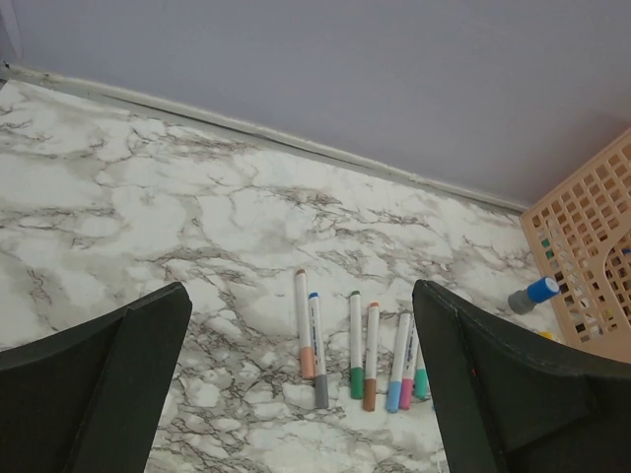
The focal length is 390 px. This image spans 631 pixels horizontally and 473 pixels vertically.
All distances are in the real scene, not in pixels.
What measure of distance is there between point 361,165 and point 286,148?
122 millimetres

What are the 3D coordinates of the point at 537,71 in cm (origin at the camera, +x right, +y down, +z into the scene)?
(28.9, -22.5, 50.5)

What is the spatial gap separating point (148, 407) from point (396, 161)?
1.898ft

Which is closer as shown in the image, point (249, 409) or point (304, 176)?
point (249, 409)

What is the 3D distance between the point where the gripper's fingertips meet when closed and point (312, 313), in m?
0.282

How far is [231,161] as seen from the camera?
0.519 meters

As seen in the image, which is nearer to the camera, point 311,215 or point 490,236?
point 311,215

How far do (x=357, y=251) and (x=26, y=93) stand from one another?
0.451 m

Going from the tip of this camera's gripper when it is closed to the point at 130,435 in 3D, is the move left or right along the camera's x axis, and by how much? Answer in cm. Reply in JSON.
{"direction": "left", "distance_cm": 4.3}

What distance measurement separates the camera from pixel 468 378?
3.87 inches

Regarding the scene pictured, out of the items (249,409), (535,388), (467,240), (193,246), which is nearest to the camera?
(535,388)

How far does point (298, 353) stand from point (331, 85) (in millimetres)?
353

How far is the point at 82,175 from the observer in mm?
428

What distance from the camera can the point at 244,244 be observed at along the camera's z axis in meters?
0.452

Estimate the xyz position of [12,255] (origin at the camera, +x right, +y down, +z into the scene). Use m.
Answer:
(-0.286, 0.013, 0.357)

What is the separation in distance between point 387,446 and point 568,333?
34.4 cm

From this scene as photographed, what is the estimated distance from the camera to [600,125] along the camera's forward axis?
1.894 feet

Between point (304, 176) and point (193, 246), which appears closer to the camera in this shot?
point (193, 246)

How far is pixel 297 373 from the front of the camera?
390 millimetres

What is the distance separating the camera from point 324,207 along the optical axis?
1.739ft

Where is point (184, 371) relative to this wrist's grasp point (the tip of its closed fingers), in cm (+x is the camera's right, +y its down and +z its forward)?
(-11.7, 10.1, 20.5)

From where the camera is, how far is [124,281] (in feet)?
1.248

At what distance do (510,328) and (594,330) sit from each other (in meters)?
0.546

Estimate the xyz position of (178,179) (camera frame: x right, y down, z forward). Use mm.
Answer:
(-171, -76, 470)

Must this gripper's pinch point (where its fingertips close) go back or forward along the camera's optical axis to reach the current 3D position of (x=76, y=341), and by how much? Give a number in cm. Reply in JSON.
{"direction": "back", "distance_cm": 6.3}

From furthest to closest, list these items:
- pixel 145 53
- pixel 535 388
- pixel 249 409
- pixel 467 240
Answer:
pixel 467 240
pixel 145 53
pixel 249 409
pixel 535 388

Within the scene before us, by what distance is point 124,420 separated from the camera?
0.099m
